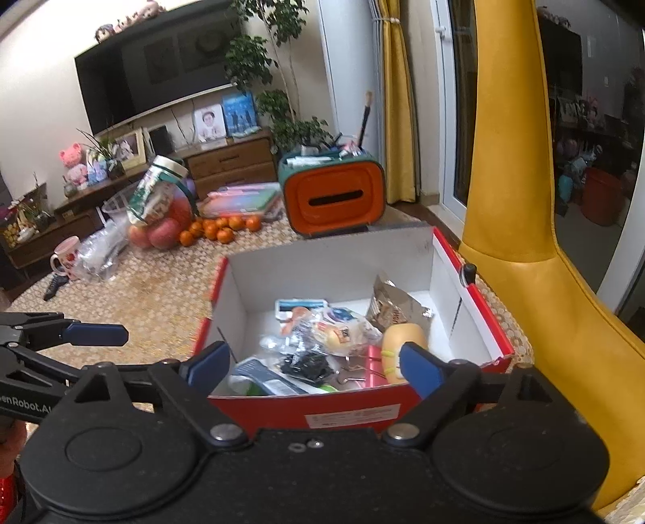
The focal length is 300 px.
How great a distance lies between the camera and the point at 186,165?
1.629 metres

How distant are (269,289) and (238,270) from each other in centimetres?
5.1

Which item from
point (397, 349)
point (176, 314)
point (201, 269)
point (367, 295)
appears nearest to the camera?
point (397, 349)

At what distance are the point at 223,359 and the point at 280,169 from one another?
1.640 feet

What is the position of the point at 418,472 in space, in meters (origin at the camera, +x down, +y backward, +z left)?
(0.035, -0.043, -0.018)

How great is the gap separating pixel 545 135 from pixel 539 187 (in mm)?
85

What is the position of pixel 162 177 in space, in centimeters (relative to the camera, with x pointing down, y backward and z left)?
(-22.3, -59.6, 34.9)

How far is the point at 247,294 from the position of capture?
0.423 metres

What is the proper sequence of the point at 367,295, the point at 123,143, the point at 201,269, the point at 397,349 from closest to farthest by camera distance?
the point at 397,349, the point at 367,295, the point at 201,269, the point at 123,143

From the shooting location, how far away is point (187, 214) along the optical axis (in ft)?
2.210

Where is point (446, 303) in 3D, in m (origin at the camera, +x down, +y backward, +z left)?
(0.035, -0.353, -0.165)

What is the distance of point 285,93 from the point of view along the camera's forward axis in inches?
63.86

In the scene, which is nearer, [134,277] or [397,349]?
[397,349]

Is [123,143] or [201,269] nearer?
[201,269]

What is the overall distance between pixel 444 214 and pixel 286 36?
1416 millimetres

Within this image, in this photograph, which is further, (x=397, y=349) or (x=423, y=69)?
(x=423, y=69)

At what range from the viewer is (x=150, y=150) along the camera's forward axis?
1.777 m

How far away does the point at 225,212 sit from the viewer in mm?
679

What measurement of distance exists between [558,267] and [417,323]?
298 millimetres

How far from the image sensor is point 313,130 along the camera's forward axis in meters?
1.631

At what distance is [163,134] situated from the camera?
67.23 inches

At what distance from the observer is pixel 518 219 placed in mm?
394

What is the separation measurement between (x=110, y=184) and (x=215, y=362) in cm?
203.8
